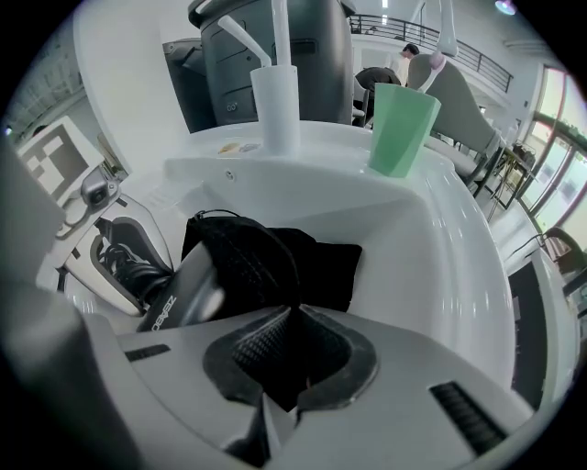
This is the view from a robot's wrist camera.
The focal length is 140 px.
[request] What distance separates pixel (x=361, y=309) from the camera?
A. 14 centimeters
B. 30 centimeters
C. 7 centimeters
[reply] A. 14 centimeters
[request] I want to know how far pixel (x=417, y=198) is from pixel (x=331, y=241).
A. 7 centimeters
B. 14 centimeters
C. 28 centimeters
D. 3 centimeters
[reply] B. 14 centimeters
[request] Which is the far one, pixel (x=200, y=167) or pixel (x=417, y=198)?
A. pixel (x=200, y=167)
B. pixel (x=417, y=198)
[reply] A. pixel (x=200, y=167)
